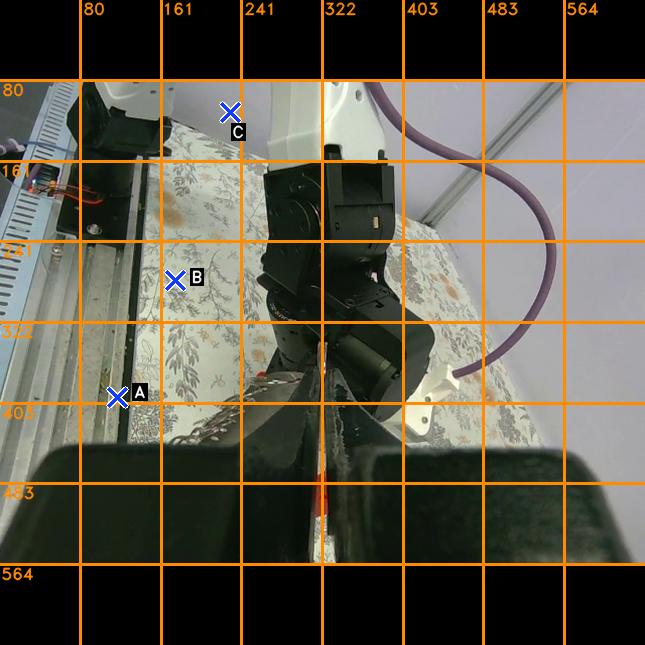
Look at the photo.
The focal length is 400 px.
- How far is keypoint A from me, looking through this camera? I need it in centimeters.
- The depth of keypoint A is 37.2 cm.
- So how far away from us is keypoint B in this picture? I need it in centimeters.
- Keypoint B sits 48.8 cm from the camera.
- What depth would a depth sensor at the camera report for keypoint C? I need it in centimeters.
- The depth of keypoint C is 75.5 cm.
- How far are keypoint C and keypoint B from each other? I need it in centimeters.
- The straight-line distance between keypoint C and keypoint B is 44.4 cm.
